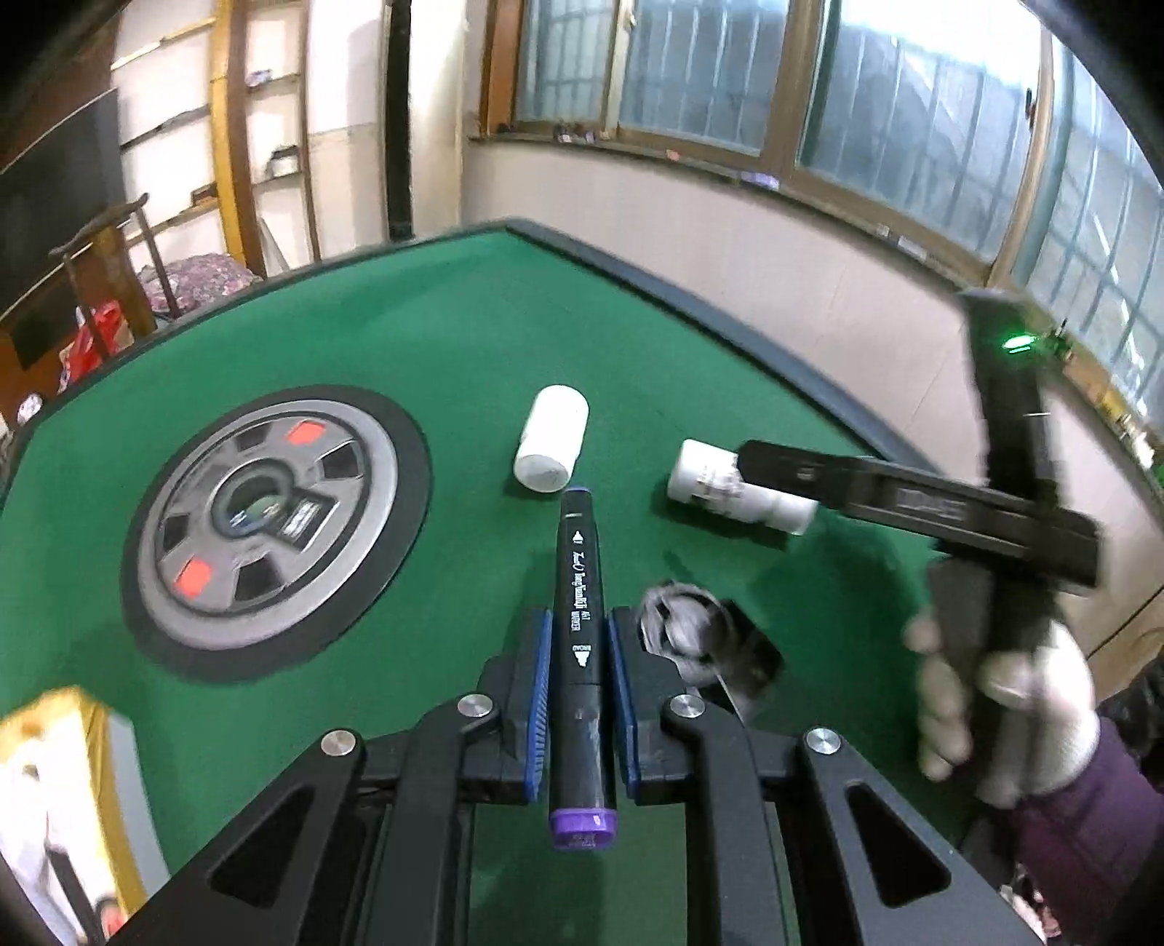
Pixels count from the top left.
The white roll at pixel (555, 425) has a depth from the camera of 24.3 cm.
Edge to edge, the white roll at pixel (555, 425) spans 3.4 cm.
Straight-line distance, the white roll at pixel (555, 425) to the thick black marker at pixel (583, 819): 20.3 cm.
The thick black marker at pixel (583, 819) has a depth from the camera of 6.7 cm.
